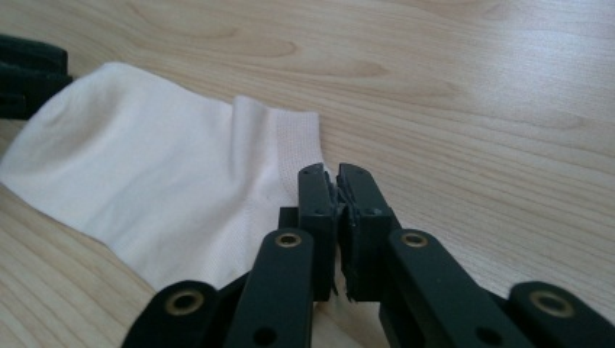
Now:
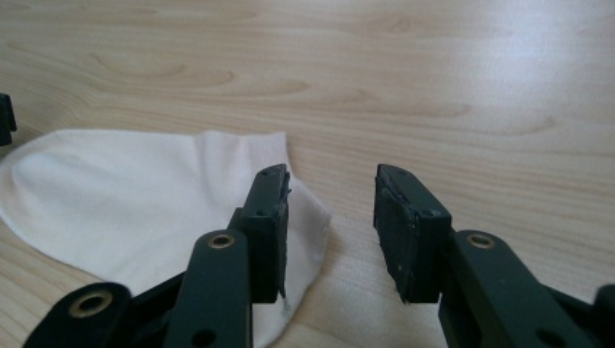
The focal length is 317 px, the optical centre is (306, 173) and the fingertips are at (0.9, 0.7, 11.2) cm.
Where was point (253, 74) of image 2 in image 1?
[317, 48]
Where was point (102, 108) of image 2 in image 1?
[140, 66]
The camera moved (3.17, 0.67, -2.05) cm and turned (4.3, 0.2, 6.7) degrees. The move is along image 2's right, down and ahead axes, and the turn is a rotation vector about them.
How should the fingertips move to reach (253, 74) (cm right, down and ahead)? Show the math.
Same point in image 1: (317, 48)
Lens distortion: small
With the camera's turn undone = (317, 48) rotated by (-4.3, -0.2, -6.7) degrees = (303, 74)
Parallax in x = 303 - 253 = 50 px
Pixels from centre = 303 - 306 = -3 px
Depth = (focal length · move right - pixels from centre · move ahead) / parallax = (317 · 3.17 - (-3) · (-2.05)) / 50 = (1004.89 - 6.15) / 50 = 998.74 / 50 = 20.0 cm
Right of the camera = (x - centre x) · depth / focal length = (253 - 306) · 20.0 / 317 = -3.3 cm
Down from the camera = (y - centre y) · depth / focal length = (74 - 173) · 20.0 / 317 = -6.2 cm
From the fingertips = (right, down, depth) - fingertips = (-3.3, -6.2, 20.0) - (0.9, 0.7, 11.2) = (-4.2, -6.9, 8.8) cm
Between the fingers? no
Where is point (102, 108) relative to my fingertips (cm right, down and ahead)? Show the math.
Same point in image 1: (140, 66)
Lens distortion: small
With the camera's turn undone = (140, 66) rotated by (-4.3, -0.2, -6.7) degrees = (132, 111)
Parallax in x = 132 - 102 = 30 px
Pixels from centre = 132 - 306 = -174 px
Depth = (focal length · move right - pixels from centre · move ahead) / parallax = (317 · 3.17 - (-174) · (-2.05)) / 30 = (1004.89 - 356.7) / 30 = 648.19 / 30 = 21.6 cm
Right of the camera ≈ -14.1 cm
Down from the camera ≈ -4.5 cm
From the fingertips = (right, down, depth) - fingertips = (-14.1, -4.5, 21.6) - (0.9, 0.7, 11.2) = (-15.0, -5.2, 10.4) cm
Between the fingers? no
